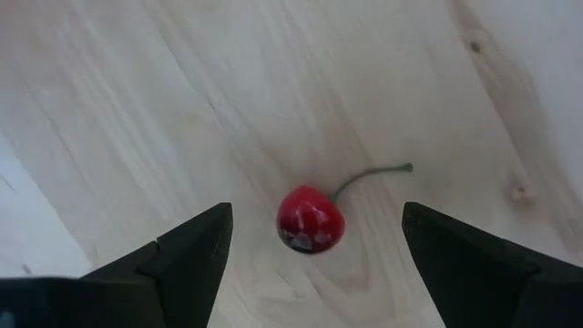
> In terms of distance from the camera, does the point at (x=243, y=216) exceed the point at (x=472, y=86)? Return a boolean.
true
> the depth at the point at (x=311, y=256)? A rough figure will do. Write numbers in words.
twelve centimetres
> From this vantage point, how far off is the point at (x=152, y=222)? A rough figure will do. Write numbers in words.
thirteen centimetres
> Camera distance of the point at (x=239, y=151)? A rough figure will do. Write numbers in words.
twelve centimetres
